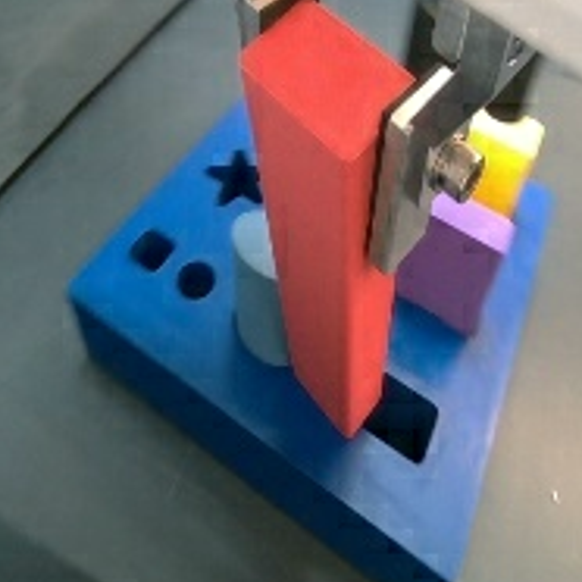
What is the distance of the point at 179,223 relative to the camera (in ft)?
0.99

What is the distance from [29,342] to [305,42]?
0.27m

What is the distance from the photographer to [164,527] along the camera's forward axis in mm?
261

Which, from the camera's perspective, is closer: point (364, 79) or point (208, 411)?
point (364, 79)

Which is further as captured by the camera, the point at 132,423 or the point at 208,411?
the point at 132,423

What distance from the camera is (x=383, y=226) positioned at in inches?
4.71

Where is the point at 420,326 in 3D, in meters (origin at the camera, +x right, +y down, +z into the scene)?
(0.073, 0.015, 0.273)

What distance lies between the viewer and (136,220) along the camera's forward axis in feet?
0.99

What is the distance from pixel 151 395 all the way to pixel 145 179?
0.16 m

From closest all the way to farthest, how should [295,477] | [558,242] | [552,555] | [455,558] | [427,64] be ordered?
[455,558] → [295,477] → [552,555] → [558,242] → [427,64]

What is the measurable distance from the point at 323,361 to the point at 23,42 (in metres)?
0.36

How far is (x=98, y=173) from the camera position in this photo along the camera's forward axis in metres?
0.40

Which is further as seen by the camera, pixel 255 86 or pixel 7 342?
pixel 7 342

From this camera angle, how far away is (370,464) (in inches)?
9.07

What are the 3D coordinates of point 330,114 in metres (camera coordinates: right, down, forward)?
(0.009, -0.030, 0.110)

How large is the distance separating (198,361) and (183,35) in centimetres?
35.1

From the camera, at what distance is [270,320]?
9.23 inches

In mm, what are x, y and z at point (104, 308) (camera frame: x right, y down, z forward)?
(-101, 7, 267)

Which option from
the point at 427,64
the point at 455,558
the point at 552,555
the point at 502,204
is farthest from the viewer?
the point at 427,64

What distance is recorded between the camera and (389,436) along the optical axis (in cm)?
28.2

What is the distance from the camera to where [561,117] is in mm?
477

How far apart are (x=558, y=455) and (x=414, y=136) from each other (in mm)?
256

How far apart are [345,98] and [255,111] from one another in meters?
0.03
